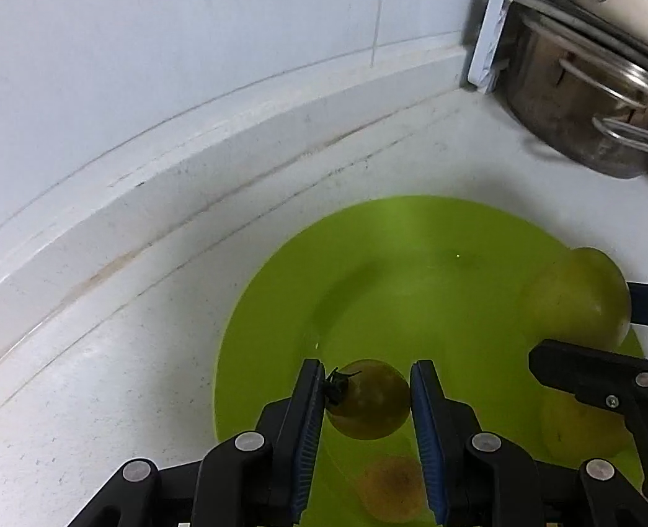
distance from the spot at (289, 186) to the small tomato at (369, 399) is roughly 172 millimetres
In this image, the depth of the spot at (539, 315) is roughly 130 millimetres.
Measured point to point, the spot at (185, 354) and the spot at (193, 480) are 114 millimetres apart.
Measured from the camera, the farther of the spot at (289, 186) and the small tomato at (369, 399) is the spot at (289, 186).
